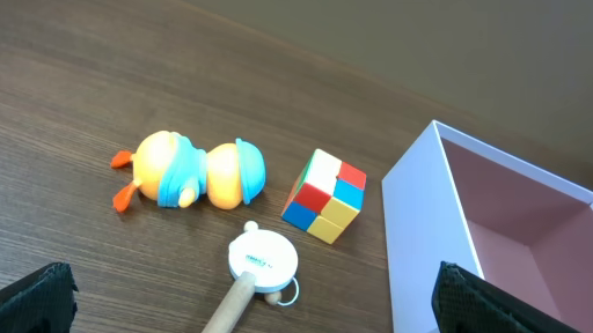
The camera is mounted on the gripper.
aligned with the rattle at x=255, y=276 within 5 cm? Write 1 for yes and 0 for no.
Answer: 0
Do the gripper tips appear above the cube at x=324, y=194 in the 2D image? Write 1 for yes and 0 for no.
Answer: 0.
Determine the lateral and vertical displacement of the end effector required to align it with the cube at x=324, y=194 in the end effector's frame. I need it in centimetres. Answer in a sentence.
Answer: The alignment correction needed for the cube at x=324, y=194 in the tool frame is 5.5 cm right and 8.9 cm down.
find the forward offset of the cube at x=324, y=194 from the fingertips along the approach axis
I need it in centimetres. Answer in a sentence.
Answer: Projected onto the approach axis, the distance from the fingertips to the cube at x=324, y=194 comes to 17.7 cm.
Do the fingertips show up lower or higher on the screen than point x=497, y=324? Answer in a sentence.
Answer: The fingertips are higher in the image.
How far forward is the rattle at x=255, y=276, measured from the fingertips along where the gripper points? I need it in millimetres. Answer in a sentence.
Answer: The remaining forward travel before the fingers are even with the rattle at x=255, y=276 is 122 mm.
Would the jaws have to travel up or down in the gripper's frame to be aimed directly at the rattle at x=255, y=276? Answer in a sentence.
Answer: In the tool frame, the vertical direction toward the rattle at x=255, y=276 is down.
